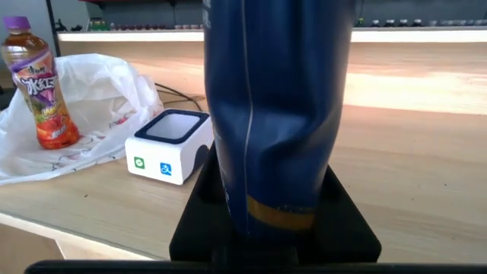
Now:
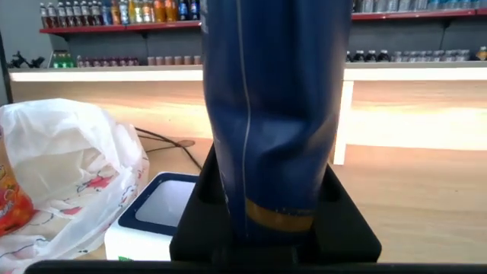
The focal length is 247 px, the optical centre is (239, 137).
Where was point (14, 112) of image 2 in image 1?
[63, 63]
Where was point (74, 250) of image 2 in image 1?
[106, 155]
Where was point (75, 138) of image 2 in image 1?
[108, 87]
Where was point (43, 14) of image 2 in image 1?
out of view
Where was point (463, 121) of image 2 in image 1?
[445, 83]
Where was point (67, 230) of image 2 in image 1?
[101, 144]
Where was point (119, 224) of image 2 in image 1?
[135, 135]
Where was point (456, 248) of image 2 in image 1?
[392, 176]
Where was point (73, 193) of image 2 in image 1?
[106, 128]
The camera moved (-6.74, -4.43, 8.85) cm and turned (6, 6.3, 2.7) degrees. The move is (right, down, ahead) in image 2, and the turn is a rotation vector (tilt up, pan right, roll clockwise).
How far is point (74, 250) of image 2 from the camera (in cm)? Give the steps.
Same point in image 1: (106, 155)
Lens distortion: small
Without the rotation = (106, 155) rotated by (-6, -6.3, -2.7) degrees = (68, 191)
Parallax in y = 191 - 250 = -59 px
Pixels from centre = 191 - 137 = 54 px
Depth = (focal length × move down - pixels from centre × move ahead) / parallax = (247 × (-4.43) - 54 × 8.85) / (-59) = (-1094.21 - 477.9) / (-59) = -1572.11 / (-59) = 26.6 cm
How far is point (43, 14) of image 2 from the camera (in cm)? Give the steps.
Same point in image 1: out of view, so can't triangulate
Depth ≈ 174.4 cm
